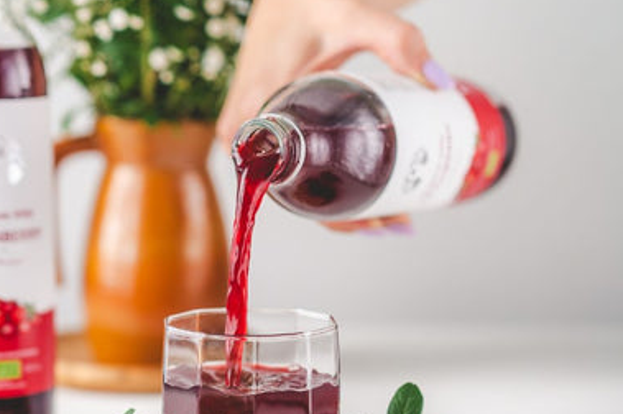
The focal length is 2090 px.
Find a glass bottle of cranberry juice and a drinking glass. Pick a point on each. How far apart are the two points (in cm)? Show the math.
Glass bottle of cranberry juice: at (375, 145), depth: about 110.6 cm
Drinking glass: at (252, 408), depth: about 101.4 cm
Gap in the image plane: about 15.2 cm
Depth gap = 110.6 - 101.4 = 9.2 cm
Total distance = sqrt(gap in the image plane^2 + depth gap^2) = sqrt(15.2^2 + 9.2^2) = 17.8 cm
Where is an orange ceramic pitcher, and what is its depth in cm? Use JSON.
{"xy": [148, 235], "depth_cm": 137.9}
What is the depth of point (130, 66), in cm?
137.3
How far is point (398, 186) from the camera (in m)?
1.120
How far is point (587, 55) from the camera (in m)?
1.578
